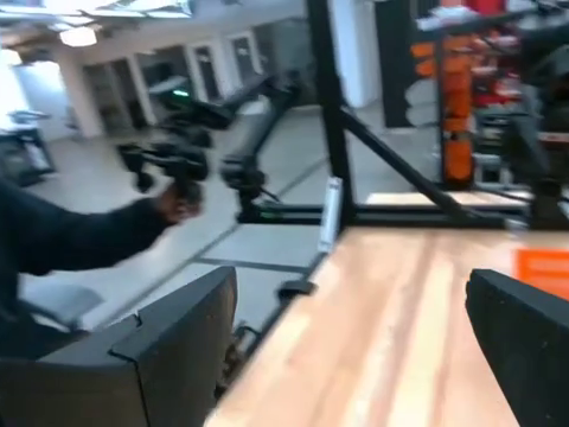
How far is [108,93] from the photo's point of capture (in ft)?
17.89

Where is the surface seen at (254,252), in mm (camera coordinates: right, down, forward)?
(-204, 270, 2694)

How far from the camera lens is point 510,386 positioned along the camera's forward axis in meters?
0.08

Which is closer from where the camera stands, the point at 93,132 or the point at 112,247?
the point at 112,247

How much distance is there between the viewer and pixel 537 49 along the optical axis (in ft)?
1.42

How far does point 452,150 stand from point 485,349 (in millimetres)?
2727

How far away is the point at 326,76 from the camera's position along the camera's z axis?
676 mm

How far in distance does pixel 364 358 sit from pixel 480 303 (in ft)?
1.25

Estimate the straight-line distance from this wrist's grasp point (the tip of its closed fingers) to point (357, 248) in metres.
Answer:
0.59

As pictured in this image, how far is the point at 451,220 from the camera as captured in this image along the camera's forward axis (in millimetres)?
683

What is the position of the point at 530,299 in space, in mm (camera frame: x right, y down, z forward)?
(52, 18, 76)

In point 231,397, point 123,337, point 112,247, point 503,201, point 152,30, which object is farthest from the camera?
point 152,30

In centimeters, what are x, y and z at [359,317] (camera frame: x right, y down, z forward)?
(10.4, 14.2, 51.3)

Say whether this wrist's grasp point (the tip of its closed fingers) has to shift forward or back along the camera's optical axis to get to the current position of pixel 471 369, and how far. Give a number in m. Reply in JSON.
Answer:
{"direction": "forward", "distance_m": 0.284}

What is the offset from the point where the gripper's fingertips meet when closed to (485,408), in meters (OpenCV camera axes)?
(0.174, 0.168, 0.240)

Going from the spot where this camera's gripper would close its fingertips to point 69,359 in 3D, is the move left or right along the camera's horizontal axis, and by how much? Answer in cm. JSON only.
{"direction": "left", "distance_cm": 5.1}

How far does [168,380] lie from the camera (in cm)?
6.9

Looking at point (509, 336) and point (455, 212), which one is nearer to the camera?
point (509, 336)

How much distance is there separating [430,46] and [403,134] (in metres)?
1.69

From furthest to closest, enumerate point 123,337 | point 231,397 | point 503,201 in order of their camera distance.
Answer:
1. point 503,201
2. point 231,397
3. point 123,337

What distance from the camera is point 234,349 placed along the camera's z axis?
18.19 inches

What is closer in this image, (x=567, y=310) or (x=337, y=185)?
(x=567, y=310)

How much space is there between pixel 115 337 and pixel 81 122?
241.63 inches

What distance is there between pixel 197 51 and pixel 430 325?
5.67 metres

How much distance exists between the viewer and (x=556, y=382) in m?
0.07

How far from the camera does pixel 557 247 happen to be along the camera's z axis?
21.91 inches

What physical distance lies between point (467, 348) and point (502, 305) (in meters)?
0.40
